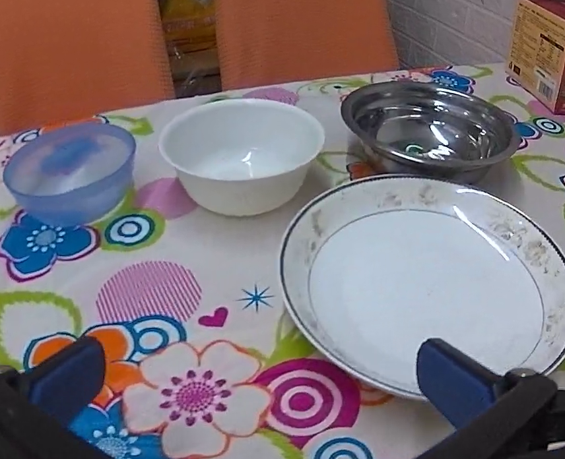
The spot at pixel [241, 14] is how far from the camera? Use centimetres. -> 85.6
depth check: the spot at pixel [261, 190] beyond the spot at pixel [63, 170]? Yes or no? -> No
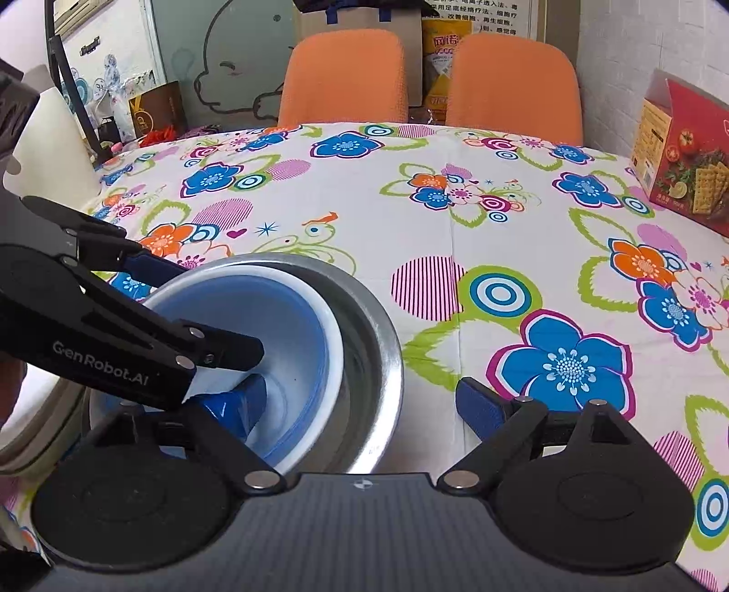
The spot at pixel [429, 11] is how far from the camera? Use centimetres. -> 79.6
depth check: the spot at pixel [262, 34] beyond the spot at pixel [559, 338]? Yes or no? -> Yes
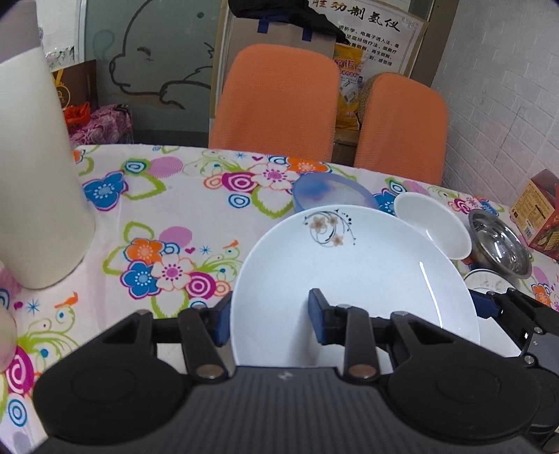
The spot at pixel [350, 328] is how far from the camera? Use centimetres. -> 8.6
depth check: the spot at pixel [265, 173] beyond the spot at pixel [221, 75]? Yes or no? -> No
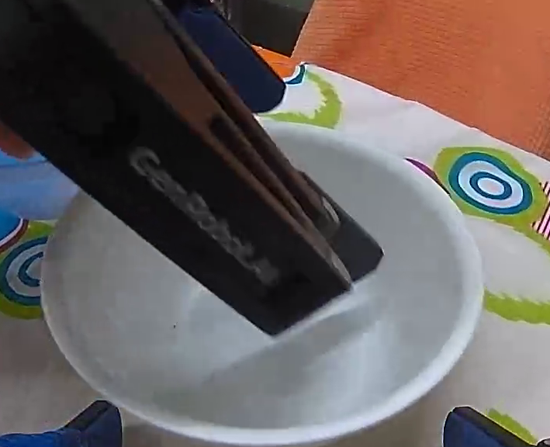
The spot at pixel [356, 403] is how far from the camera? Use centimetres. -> 16.4
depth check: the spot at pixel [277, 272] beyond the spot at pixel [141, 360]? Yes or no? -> No
